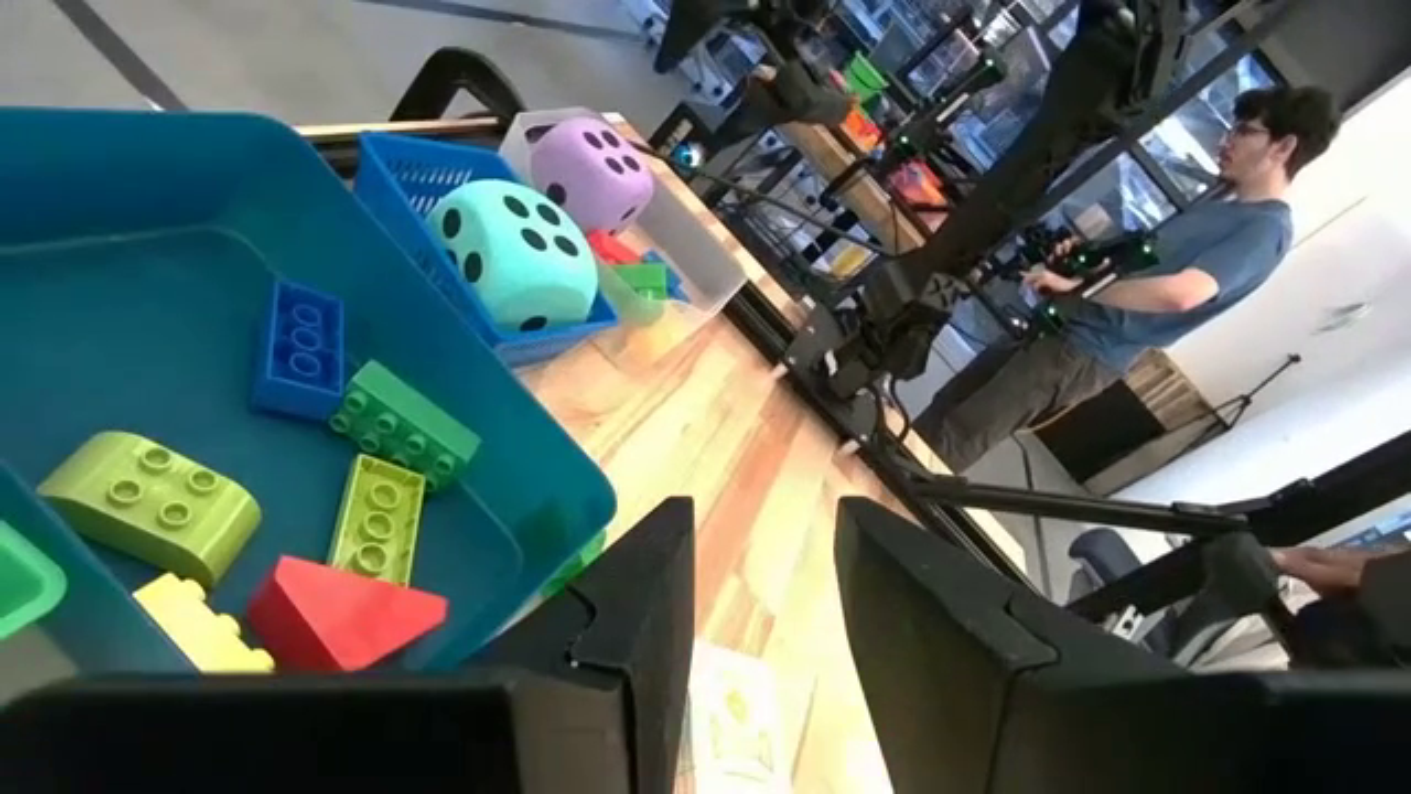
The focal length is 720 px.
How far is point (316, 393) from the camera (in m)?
0.312
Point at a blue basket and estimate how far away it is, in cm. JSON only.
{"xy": [413, 168], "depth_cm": 43.5}
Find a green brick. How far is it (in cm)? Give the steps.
Pixel: (404, 431)
Endpoints: (346, 389), (460, 473)
Size in pixels = sqrt((460 - 346)^2 + (473 - 389)^2) = 142 px
Actual size ≈ 6.3 cm
Distance = focal length * actual size / size in pixels = 720 * 6.3 / 142 = 31.9 cm
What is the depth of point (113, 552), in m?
0.244
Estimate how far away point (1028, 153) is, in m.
0.581
